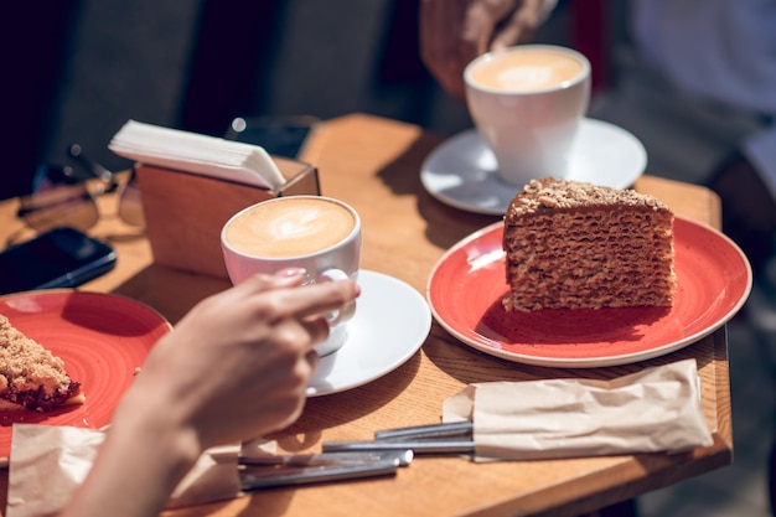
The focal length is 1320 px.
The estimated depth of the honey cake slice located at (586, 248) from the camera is 85 centimetres.
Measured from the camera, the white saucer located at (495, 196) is 102 centimetres away.
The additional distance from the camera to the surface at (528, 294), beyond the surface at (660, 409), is 12 centimetres.
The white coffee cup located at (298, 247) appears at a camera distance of 80 centimetres.
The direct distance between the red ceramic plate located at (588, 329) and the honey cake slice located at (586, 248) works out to 5 centimetres.
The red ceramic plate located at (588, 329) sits 84 centimetres from the camera.
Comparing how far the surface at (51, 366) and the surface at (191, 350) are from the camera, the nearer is the surface at (191, 350).
